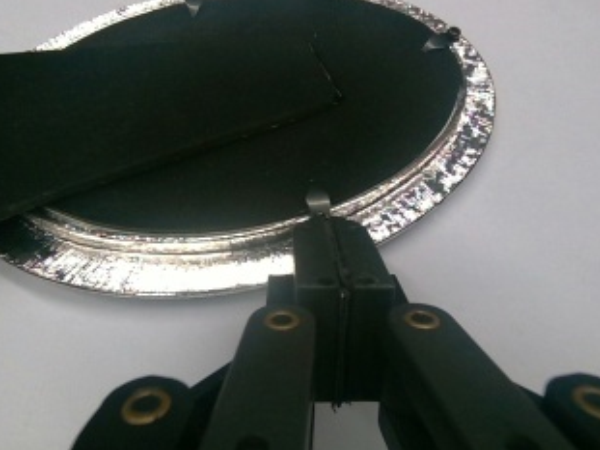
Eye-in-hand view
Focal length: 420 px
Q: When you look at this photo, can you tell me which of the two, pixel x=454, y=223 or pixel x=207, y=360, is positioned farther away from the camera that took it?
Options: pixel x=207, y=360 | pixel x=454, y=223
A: pixel x=454, y=223
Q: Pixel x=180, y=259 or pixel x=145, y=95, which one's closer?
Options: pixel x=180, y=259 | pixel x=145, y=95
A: pixel x=180, y=259
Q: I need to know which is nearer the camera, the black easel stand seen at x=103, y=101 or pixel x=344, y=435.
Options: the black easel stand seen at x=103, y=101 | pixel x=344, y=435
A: pixel x=344, y=435
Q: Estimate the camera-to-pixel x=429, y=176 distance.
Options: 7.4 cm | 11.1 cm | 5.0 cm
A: 11.1 cm
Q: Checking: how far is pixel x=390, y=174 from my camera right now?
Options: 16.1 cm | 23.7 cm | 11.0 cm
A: 11.0 cm
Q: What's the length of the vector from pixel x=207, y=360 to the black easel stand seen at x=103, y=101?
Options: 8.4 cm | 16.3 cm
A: 8.4 cm
